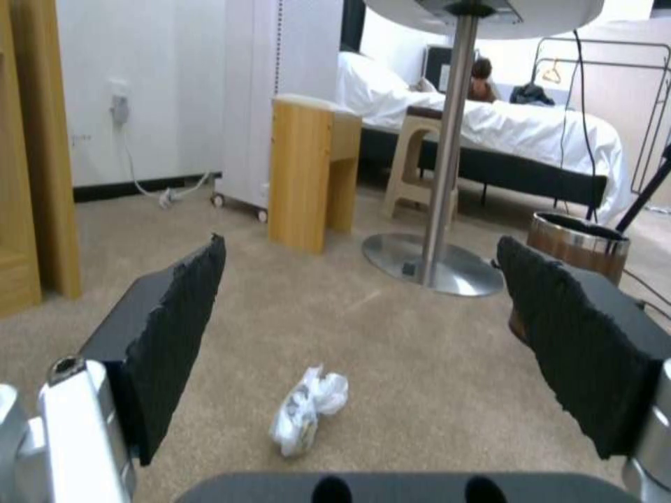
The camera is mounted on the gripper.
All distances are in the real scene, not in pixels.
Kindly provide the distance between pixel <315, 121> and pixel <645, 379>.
About 45.5 inches
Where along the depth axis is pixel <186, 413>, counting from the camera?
About 22.4 inches
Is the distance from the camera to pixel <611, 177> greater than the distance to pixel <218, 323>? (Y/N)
Y
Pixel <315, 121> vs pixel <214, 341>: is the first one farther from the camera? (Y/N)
Y
